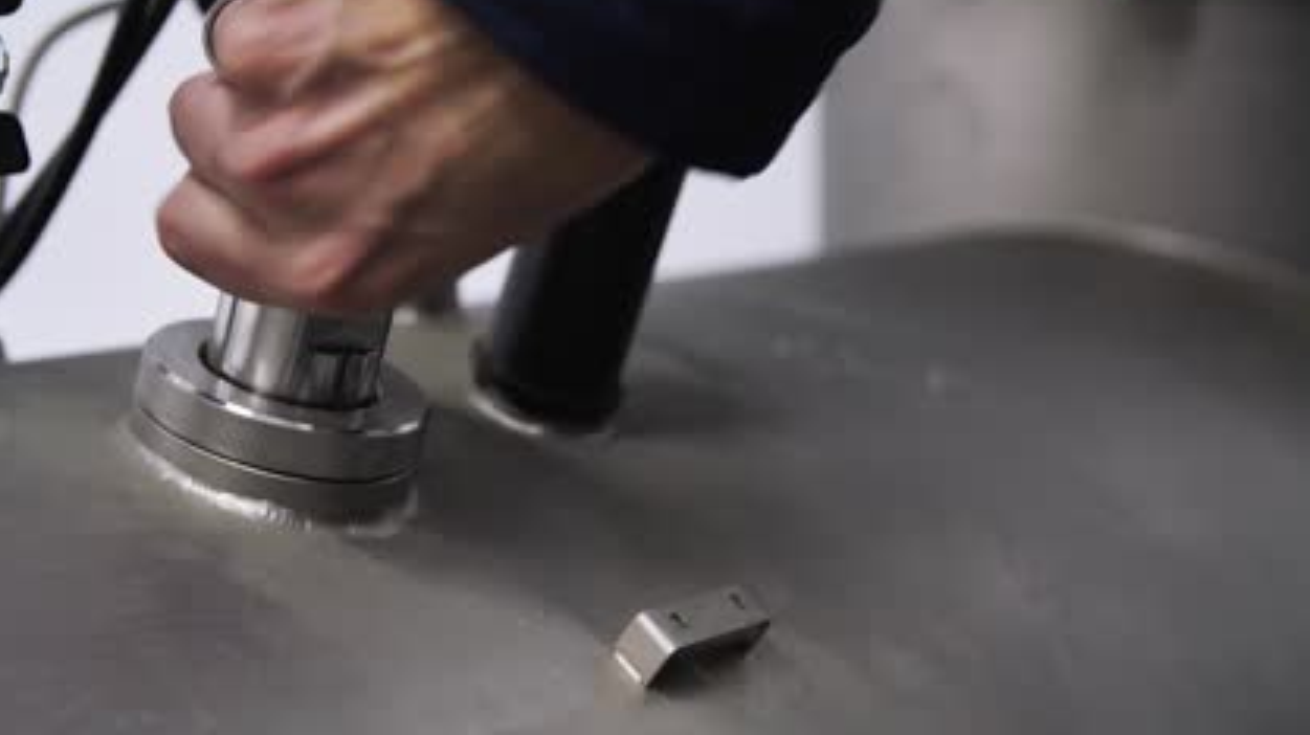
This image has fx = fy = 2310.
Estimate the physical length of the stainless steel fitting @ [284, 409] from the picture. 6 cm.
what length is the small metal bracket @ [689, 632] 3 cm.
